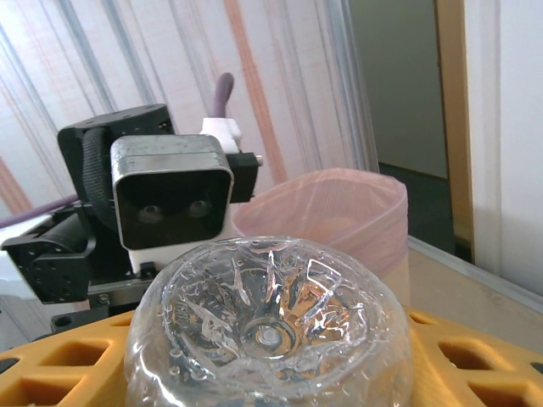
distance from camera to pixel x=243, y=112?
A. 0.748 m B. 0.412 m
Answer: A. 0.748 m
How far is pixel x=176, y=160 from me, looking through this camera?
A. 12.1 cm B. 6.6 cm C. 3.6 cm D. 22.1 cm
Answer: A. 12.1 cm
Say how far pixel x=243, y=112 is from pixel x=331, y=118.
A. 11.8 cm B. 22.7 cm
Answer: B. 22.7 cm
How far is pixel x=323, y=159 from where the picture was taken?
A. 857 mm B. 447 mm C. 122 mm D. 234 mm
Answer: A. 857 mm
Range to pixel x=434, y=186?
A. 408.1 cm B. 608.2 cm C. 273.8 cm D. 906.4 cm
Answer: C. 273.8 cm
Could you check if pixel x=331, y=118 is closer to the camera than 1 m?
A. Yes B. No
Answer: A. Yes
